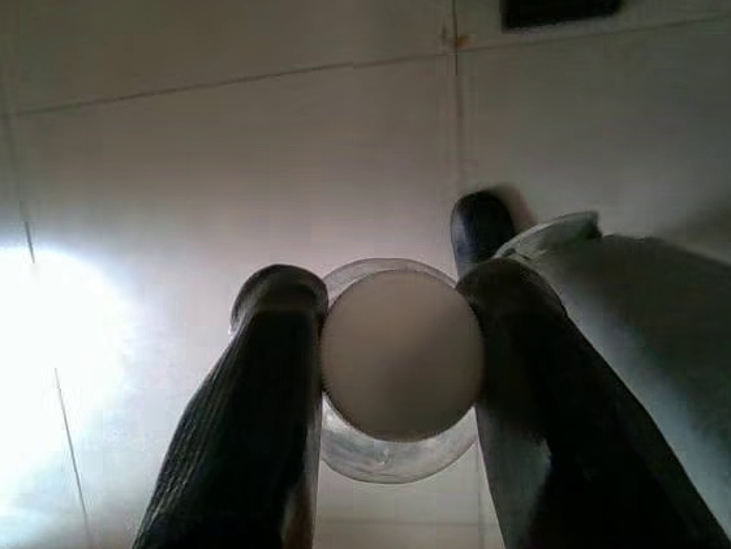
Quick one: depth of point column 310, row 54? 23.3 inches.
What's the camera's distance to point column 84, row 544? 34.2 inches.
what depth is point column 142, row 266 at 27.7 inches.
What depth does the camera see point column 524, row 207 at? 23.6 inches.
